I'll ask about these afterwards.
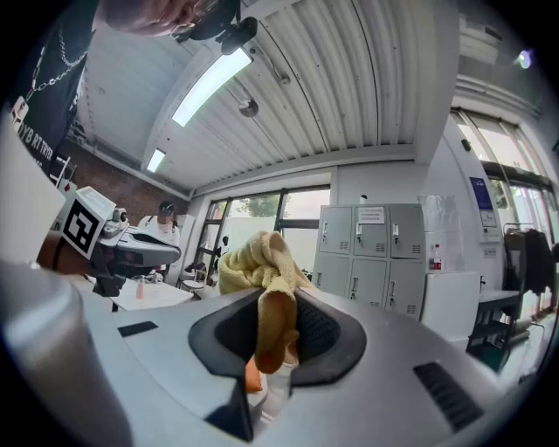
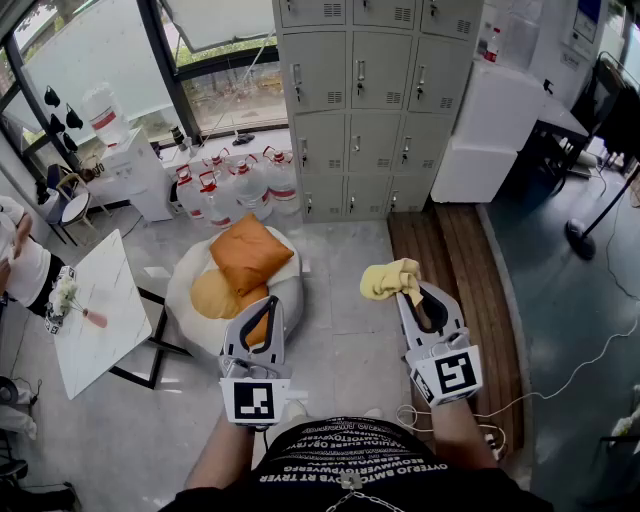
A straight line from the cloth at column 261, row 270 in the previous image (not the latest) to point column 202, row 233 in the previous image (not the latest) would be 4.27 m long.
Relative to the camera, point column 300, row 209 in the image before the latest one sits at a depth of 2.36 m.
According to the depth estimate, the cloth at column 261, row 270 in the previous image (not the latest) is 0.10 m from the camera.
